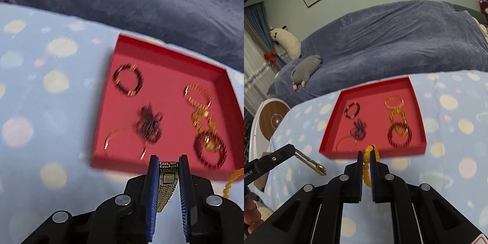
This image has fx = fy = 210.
Q: The red tray at pixel (167, 52) and the spotted blue cloth at pixel (1, 97): distance? I need it in inches.
A: 12.1
Q: What's the z-distance of the surface at (201, 187) from the camera? I need it in inches.
A: 3.3
Q: Would you say the surface at (29, 63) sits under 9 inches away from the camera? Reply YES or NO.
A: NO.
